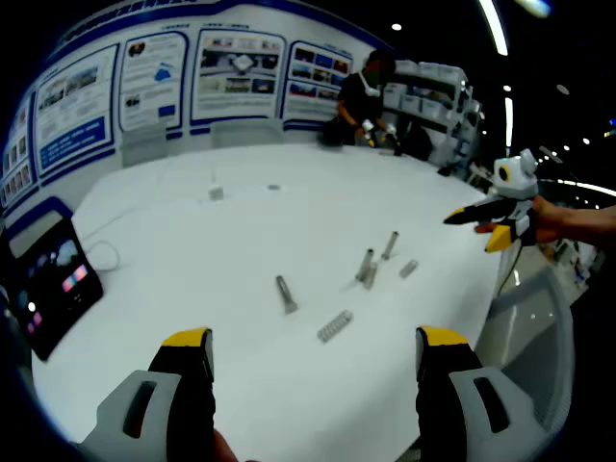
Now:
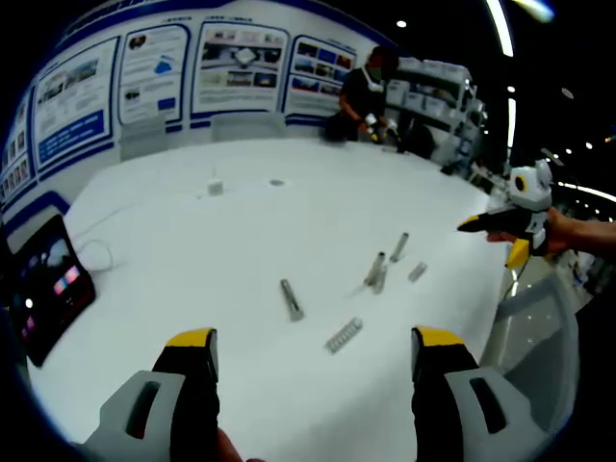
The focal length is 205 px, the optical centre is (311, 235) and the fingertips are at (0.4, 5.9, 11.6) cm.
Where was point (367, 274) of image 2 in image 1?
[358, 270]
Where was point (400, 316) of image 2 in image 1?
[391, 310]
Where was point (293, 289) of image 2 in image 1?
[288, 284]
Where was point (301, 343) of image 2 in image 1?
[295, 333]
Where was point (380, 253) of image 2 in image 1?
[369, 250]
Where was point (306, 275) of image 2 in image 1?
[300, 272]
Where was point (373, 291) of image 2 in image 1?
[364, 286]
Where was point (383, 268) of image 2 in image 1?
[373, 264]
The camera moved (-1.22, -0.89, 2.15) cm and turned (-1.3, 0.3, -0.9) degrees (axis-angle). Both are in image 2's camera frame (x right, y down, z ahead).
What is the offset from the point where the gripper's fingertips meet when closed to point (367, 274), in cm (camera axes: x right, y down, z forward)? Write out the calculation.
Same point in image 1: (358, 270)
Lens distortion: small
With the camera's turn undone = (358, 270) rotated by (1.3, -0.3, 0.9) degrees = (356, 266)
Shift in x = 356 - 367 = -11 px
Pixels from centre = 356 - 311 = 45 px
Depth = (focal length × move right - pixels from centre × move ahead) / shift = (205 × (-1.22) - 45 × 2.15) / (-11) = (-250.1 - 96.75) / (-11) = -346.85 / (-11) = 31.5 cm
Right of the camera ≈ 9.0 cm
Down from the camera ≈ 6.2 cm
Offset = (right, down, depth) - fingertips = (9.0, 6.2, 31.5) - (0.4, 5.9, 11.6) = (8.6, 0.3, 19.9) cm
Between the fingers? no
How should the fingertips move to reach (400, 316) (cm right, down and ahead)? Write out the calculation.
Same point in image 1: (391, 310)
Lens distortion: too large to triangulate
Depth ≈ 25.3 cm
Right of the camera ≈ 12.6 cm
Down from the camera ≈ 11.3 cm
Offset = (right, down, depth) - fingertips = (12.6, 11.3, 25.3) - (0.4, 5.9, 11.6) = (12.2, 5.4, 13.7) cm
Between the fingers? no
